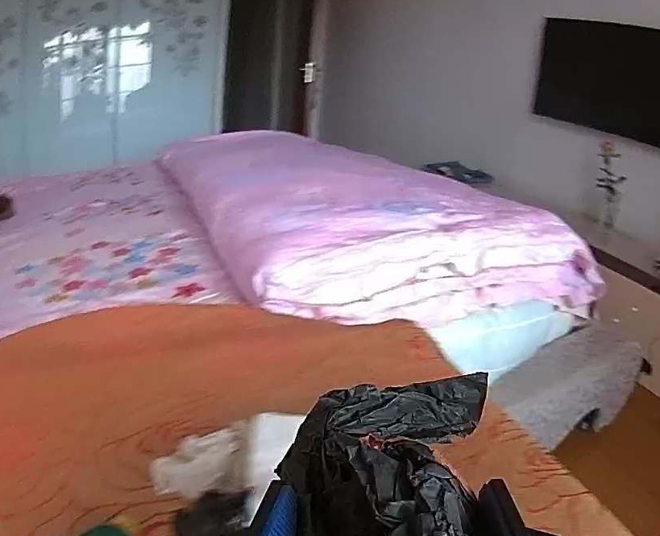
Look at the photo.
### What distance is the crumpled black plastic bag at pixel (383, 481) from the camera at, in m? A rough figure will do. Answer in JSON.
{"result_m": 0.1}

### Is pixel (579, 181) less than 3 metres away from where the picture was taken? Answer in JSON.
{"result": true}

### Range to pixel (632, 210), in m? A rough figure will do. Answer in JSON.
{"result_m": 1.9}

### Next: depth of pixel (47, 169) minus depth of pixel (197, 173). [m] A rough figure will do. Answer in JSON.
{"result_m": 1.8}

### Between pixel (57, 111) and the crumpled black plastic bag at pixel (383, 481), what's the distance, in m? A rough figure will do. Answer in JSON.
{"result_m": 3.8}

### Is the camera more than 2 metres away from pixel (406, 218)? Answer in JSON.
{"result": false}

